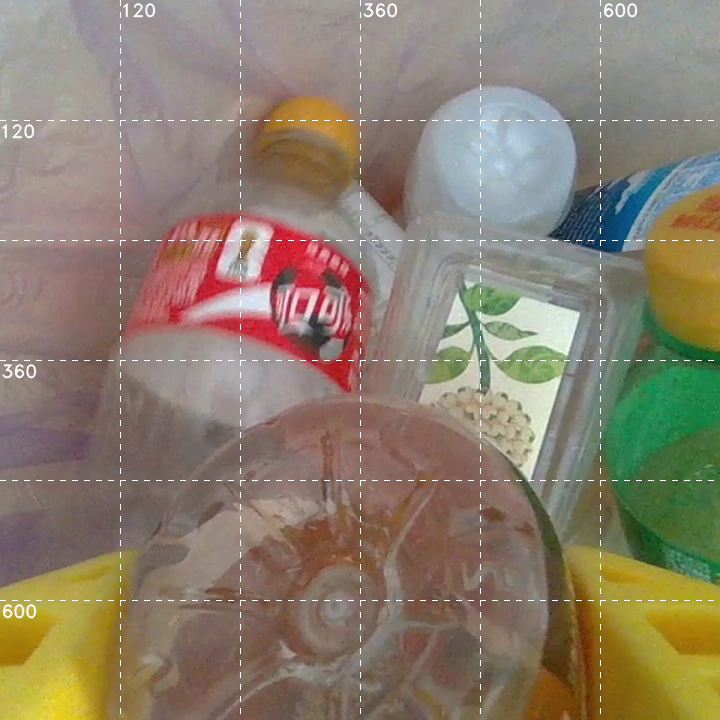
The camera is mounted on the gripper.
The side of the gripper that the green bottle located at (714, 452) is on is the right.
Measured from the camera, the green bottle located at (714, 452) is 0.11 meters away.
